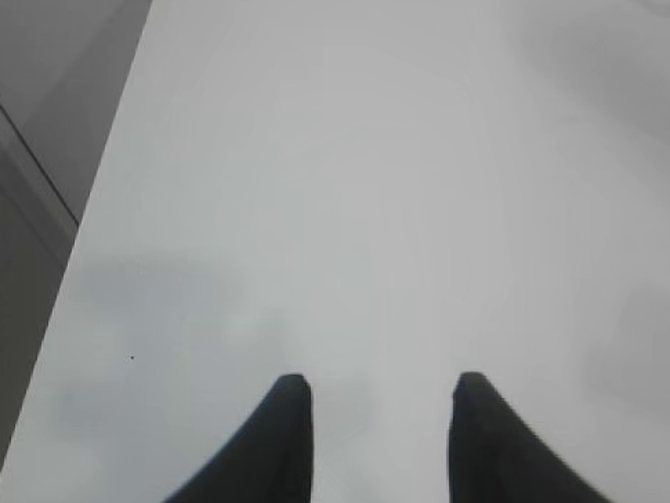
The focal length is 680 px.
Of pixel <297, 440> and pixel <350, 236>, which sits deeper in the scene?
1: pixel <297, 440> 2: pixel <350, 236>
2
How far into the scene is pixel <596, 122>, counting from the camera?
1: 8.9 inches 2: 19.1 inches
2
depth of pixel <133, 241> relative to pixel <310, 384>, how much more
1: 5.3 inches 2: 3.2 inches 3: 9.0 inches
2
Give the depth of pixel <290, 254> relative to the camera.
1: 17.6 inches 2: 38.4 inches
1
